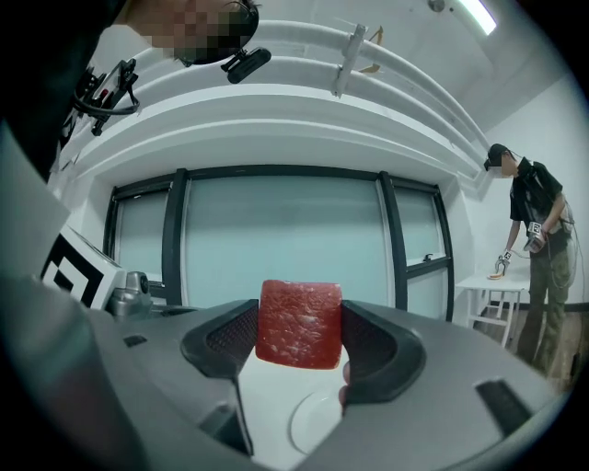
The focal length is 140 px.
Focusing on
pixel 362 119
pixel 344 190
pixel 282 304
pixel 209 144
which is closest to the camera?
pixel 282 304

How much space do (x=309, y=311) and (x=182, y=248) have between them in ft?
3.545

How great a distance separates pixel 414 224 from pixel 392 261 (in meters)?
0.502

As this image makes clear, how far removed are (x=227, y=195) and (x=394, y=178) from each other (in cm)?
141.2

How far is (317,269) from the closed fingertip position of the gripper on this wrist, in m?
0.870

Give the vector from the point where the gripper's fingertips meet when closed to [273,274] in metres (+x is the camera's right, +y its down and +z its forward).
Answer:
(-0.151, 0.202, 0.788)

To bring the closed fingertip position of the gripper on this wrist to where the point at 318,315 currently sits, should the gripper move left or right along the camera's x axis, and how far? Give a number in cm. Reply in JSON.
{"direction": "right", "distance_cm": 2.2}

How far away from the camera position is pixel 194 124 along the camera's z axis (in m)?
0.627

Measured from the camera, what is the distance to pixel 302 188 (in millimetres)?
1014

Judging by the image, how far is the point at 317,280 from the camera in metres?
0.934

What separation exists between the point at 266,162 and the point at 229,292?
92.8cm

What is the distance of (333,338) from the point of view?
0.083 meters

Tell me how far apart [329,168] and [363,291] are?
0.983m

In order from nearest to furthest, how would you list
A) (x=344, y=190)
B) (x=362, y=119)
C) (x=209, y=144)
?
(x=209, y=144) < (x=362, y=119) < (x=344, y=190)

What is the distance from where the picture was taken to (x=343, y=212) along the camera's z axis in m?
1.038

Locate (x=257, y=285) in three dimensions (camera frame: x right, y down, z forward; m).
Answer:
(-0.265, 0.325, 0.866)

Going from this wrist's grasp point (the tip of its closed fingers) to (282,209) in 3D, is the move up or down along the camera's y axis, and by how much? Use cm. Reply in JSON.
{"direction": "up", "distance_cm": 24.0}

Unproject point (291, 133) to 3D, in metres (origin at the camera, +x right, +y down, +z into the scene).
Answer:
(-0.037, -0.576, 0.686)

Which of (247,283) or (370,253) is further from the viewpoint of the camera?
(370,253)

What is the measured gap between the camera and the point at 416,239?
3.654 feet

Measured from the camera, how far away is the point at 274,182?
3.238 feet

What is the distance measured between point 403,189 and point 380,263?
0.787 metres

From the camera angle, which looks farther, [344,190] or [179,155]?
[344,190]

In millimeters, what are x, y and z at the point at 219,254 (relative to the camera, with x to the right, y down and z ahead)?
(-523, 123, 858)

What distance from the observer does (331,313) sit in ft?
0.297

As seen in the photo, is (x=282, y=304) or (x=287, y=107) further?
(x=287, y=107)

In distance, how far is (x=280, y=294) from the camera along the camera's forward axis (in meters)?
0.098
